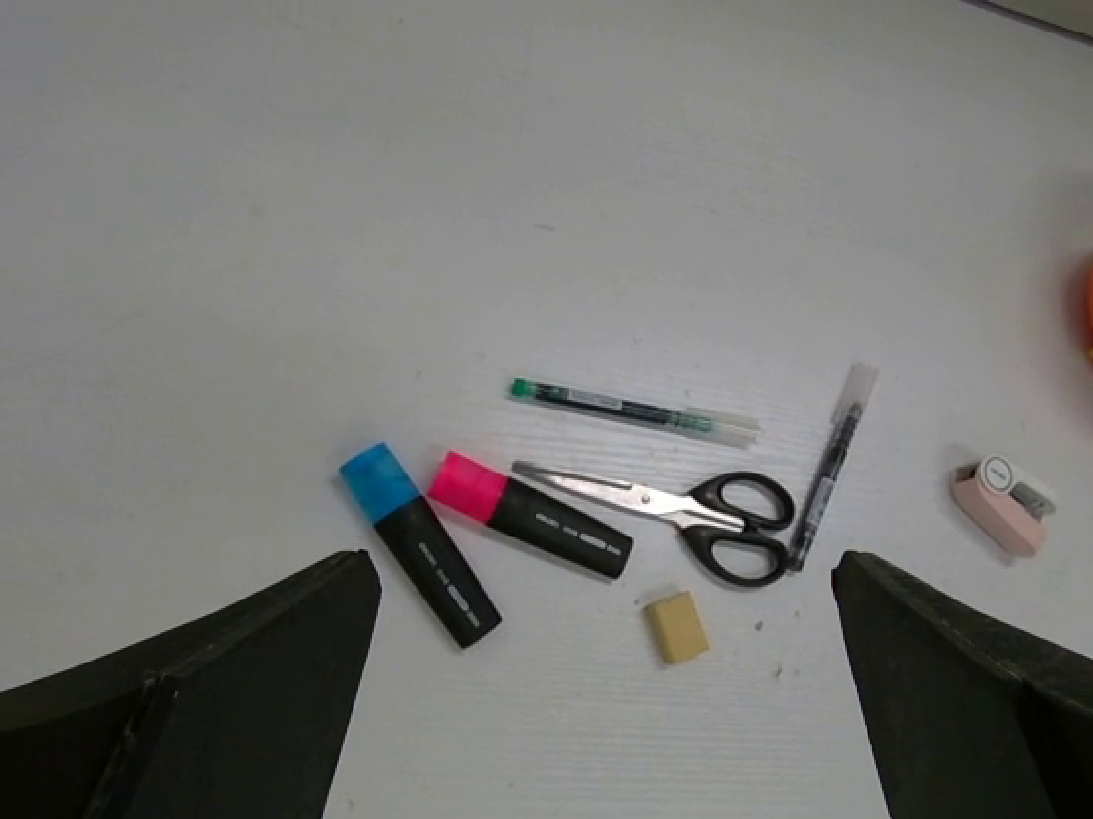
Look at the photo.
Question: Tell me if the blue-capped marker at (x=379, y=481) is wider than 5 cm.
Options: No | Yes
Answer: No

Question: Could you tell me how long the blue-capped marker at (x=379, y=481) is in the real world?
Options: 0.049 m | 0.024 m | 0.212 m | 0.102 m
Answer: 0.102 m

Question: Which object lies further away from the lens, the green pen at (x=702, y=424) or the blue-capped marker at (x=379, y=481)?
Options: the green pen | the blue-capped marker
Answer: the green pen

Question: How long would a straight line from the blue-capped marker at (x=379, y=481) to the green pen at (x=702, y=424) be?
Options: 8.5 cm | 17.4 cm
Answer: 17.4 cm

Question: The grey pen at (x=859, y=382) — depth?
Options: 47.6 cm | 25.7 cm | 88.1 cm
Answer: 47.6 cm

